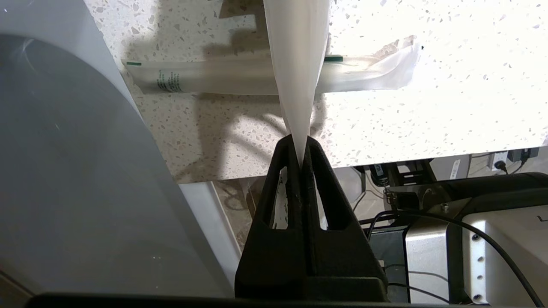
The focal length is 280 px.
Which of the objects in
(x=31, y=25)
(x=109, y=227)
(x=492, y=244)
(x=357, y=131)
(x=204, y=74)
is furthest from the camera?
(x=109, y=227)

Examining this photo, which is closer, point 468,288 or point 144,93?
point 144,93

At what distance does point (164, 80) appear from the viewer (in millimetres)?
208

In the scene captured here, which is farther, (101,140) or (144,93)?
(101,140)

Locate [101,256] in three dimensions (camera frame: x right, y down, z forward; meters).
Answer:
(-0.744, 0.431, 1.187)

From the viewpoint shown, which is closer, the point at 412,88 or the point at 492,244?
the point at 412,88

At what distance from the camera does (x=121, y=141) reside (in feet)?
3.413

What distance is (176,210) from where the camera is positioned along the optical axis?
124.1cm

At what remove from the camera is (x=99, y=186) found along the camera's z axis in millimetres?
1151

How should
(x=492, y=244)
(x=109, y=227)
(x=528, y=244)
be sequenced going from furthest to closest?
(x=109, y=227) → (x=492, y=244) → (x=528, y=244)

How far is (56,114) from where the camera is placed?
97.5 cm

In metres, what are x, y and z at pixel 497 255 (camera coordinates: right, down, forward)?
(0.279, 0.125, 0.348)

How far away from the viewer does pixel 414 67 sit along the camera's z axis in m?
0.216

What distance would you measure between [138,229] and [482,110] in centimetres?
137.9

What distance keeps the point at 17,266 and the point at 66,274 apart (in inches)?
7.01

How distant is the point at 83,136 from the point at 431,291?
1152 mm

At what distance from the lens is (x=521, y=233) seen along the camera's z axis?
320mm

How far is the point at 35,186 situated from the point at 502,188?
128.9 centimetres

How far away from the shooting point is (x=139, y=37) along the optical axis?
208 millimetres

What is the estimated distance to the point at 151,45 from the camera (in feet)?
0.695

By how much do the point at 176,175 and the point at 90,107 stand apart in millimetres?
881

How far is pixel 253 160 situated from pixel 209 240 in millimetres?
553

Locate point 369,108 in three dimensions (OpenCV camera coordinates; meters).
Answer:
(0.080, -0.041, 0.238)
